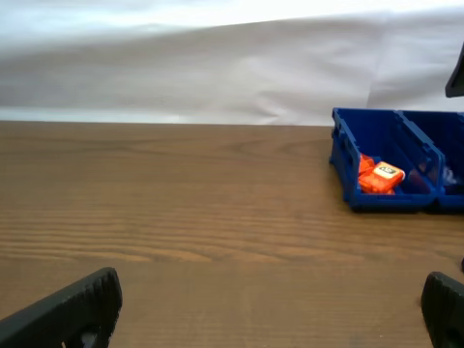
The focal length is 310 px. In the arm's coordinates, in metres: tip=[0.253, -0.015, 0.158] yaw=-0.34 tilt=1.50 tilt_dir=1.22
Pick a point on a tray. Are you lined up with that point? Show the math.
Tray: at (387, 201)
Going straight down, the gripper lands: below the picture
Gap right in the picture ≈ 0.138 m
Gap up in the picture ≈ 0.251 m
Picture right, in the arm's axes = (cos(yaw), sin(yaw)) = (cos(-0.34), sin(-0.34)) = (0.943, -0.333)
Picture up, in the arm's axes = (-sin(yaw), cos(yaw)) = (0.333, 0.943)
Move = gap right × picture right + gap up × picture up = 0.138 × (0.943, -0.333) + 0.251 × (0.333, 0.943) = (0.214, 0.191) m
New position = tip + move = (0.253, -0.015) + (0.214, 0.191) = (0.467, 0.176) m
Distance to move = √(0.214² + 0.191²) = 0.287 m
Lined up (within 0.02 m)? 0.287 ≥ 0.02, so no
